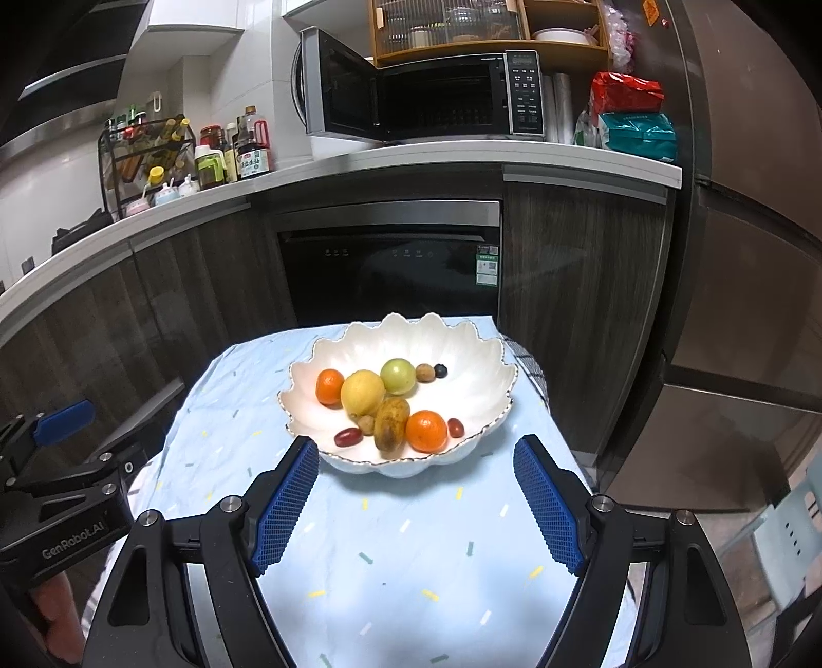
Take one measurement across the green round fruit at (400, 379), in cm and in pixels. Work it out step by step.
Physical size: about 4.7 cm
Opposite edges: (392, 359), (406, 393)
Size in the image = sqrt((406 - 392)^2 + (393 - 359)^2) = 37 px
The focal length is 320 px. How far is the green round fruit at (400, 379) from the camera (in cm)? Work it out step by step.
Distance from the camera = focal length * physical size / size in the image = 320 * 4.7 / 37 = 40.6 cm
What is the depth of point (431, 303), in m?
0.699
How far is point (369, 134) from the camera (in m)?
0.604
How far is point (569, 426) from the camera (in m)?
0.731
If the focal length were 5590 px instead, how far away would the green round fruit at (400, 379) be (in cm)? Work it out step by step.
Distance from the camera = focal length * physical size / size in the image = 5590 * 4.7 / 37 = 710.1 cm
